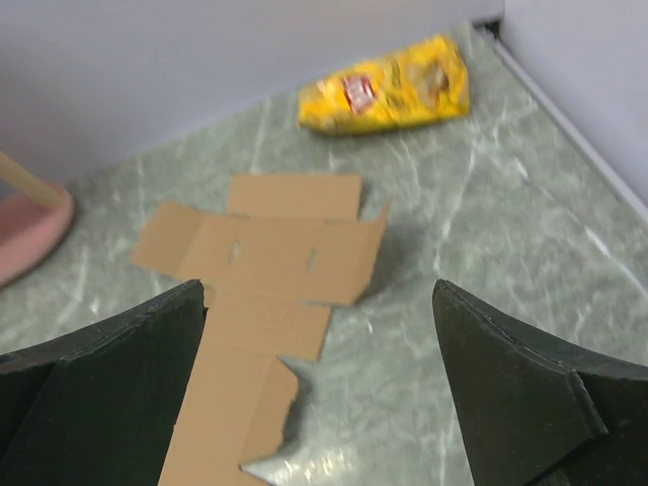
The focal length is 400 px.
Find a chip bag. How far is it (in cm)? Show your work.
Pixel: (412, 86)
Edge pixels: (298, 109), (466, 71)
Size in pixels = √((466 − 298)² + (109 − 71)²) = 172 px
True size ≈ 22.2 cm
Distance = focal length × true size / size in pixels = 400 × 22.2 / 172 = 51.6 cm
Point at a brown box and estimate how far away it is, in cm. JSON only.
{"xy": [289, 252], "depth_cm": 45.8}
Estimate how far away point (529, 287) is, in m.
0.355
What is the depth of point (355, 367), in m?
0.363
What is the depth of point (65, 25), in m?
0.517
